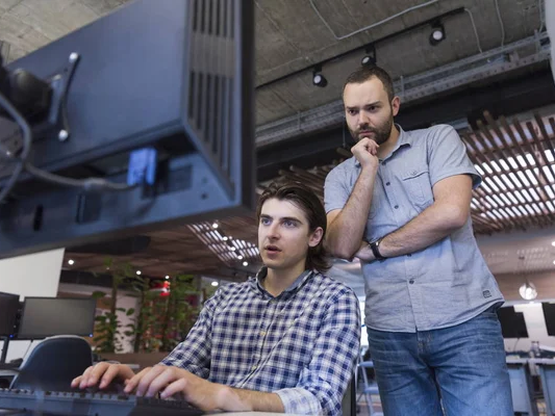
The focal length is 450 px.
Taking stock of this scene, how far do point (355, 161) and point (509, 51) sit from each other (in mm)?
3279

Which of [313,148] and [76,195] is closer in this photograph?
[76,195]

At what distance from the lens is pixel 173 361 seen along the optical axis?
1221mm

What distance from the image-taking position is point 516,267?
12029 millimetres

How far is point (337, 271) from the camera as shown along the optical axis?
1217 centimetres

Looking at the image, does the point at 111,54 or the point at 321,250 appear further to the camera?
the point at 321,250

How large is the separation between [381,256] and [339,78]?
3.79 meters

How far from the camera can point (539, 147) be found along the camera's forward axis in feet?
17.0

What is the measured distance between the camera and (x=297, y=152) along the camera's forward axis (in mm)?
5558

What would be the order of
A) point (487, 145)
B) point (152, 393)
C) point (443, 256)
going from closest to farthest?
point (152, 393)
point (443, 256)
point (487, 145)

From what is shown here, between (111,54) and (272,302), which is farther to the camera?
(272,302)

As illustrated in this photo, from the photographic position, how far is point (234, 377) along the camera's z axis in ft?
3.90

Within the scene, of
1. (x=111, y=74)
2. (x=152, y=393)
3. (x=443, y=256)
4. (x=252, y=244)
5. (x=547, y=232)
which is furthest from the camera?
(x=252, y=244)

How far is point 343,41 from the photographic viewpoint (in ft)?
13.9

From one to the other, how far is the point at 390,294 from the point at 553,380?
4602 millimetres

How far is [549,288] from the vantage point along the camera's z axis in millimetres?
12554

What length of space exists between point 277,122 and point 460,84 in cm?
213

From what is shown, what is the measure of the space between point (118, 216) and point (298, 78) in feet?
14.7

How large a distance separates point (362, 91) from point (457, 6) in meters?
3.09

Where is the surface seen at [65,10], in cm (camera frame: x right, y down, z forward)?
(-187, -174, 398)

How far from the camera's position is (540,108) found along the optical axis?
15.3ft

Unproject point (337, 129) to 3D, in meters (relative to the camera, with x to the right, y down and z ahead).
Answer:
(0.73, -0.94, 5.34)

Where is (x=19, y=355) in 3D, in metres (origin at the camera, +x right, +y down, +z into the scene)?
(-3.10, 1.77, 5.43)
